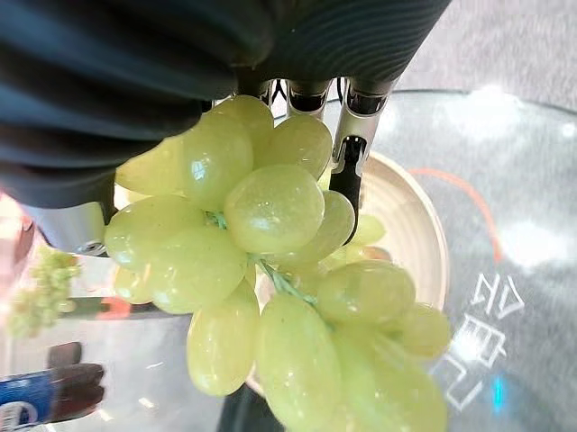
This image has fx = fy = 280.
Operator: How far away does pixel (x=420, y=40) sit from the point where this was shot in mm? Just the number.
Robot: 73
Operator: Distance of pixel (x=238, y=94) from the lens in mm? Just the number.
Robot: 101
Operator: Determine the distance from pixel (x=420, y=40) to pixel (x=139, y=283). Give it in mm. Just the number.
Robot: 107
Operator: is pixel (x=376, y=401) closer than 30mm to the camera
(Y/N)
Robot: N.
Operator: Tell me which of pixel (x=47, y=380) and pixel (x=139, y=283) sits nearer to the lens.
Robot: pixel (x=139, y=283)
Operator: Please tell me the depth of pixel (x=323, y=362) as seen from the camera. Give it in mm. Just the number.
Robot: 77
